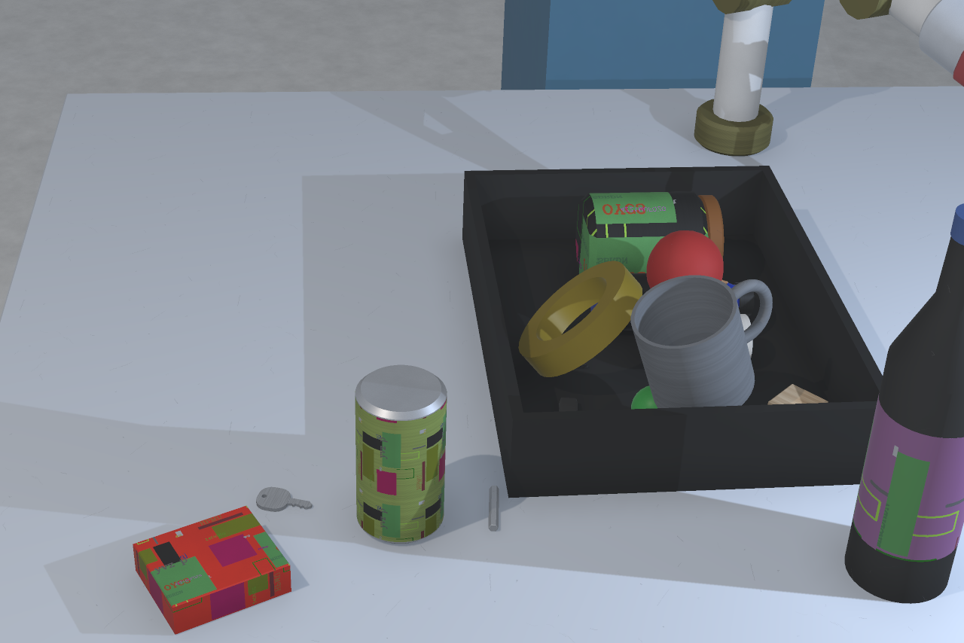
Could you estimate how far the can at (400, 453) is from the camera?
3.7 feet

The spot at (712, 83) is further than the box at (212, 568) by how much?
4.4 feet

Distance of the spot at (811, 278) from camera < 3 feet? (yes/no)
no

